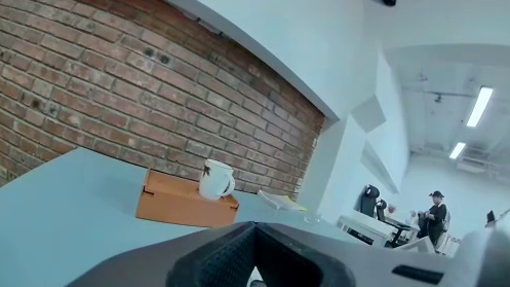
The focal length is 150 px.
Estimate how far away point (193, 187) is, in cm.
39.4
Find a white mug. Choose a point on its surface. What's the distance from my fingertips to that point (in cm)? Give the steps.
Where the fingertips would meet: pixel (260, 220), depth ~ 11.0 cm
White mug: pixel (217, 179), depth ~ 36.2 cm
Ahead = object depth - fingertip depth = 36.2 - 11.0 = 25.2 cm
Right of the fingertips ~ -8.7 cm
Down from the fingertips ~ 1.9 cm
Straight-line distance = sqrt(ahead**2 + right**2 + down**2) = sqrt(25.2**2 + (-8.7)**2 + 1.9**2) = 26.7 cm
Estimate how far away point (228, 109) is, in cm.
70.3
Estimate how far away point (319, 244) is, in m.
0.075
